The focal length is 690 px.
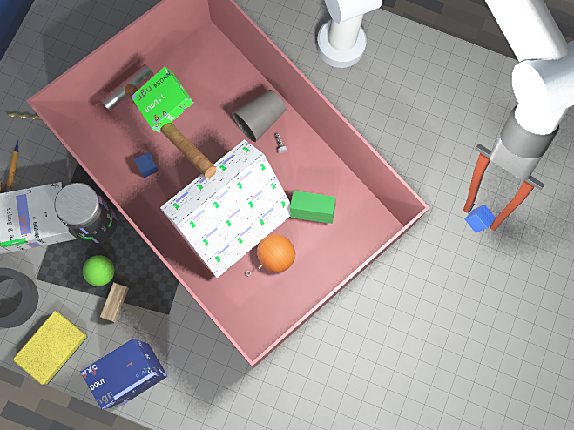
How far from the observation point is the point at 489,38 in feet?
7.044

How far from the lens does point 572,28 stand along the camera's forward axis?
2.166 m

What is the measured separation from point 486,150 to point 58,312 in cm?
81.3

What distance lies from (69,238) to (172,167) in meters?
0.235

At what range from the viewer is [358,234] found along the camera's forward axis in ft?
4.370

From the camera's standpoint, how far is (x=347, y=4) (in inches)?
47.50

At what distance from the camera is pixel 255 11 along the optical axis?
1.442 m

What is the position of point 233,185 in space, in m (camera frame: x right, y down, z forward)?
(-0.091, -0.050, 1.180)

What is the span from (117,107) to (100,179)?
0.501 ft

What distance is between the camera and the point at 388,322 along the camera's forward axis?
129.6 cm

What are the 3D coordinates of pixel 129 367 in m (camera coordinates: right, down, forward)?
(-0.253, 0.245, 1.106)

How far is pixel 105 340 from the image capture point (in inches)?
50.00

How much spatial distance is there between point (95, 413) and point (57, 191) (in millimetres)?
812

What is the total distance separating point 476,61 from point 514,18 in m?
0.608

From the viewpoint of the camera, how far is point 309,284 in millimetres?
1306

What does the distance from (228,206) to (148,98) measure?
9.77 inches

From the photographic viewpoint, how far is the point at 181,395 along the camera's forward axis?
125.2cm

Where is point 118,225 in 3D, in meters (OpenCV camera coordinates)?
(-0.322, 0.021, 1.320)
